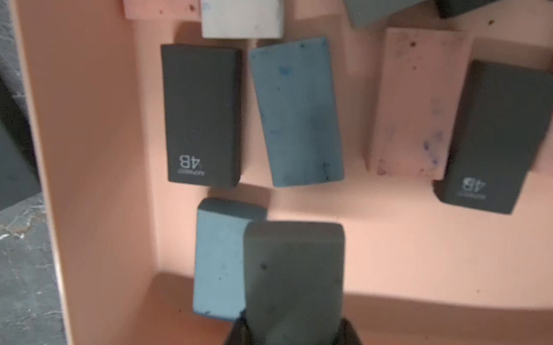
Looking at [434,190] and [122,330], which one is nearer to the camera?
[434,190]

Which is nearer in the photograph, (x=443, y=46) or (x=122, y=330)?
(x=443, y=46)

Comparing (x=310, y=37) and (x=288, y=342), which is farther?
(x=310, y=37)

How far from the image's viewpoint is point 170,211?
0.145m

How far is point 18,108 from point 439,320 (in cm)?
18.9

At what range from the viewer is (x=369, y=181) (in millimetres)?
130

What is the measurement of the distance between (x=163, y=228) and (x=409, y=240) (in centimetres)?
10.0

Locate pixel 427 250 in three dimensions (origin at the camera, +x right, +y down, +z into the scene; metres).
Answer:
(0.060, 0.029, 0.137)

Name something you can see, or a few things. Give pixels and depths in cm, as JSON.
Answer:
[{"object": "grey eraser", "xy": [295, 277], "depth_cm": 8.6}, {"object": "blue eraser", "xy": [219, 256], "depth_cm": 13.7}]

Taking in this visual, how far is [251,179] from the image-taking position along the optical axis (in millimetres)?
136

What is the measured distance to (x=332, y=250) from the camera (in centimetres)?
8.3

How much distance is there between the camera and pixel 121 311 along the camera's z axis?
139mm

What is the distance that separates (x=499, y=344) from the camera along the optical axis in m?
0.146

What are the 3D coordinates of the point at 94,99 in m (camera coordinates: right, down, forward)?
(-0.056, -0.022, 0.109)

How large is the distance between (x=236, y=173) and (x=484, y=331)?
12.2cm

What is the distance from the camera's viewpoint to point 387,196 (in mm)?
131

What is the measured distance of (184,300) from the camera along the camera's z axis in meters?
0.160

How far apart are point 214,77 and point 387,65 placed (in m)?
0.056
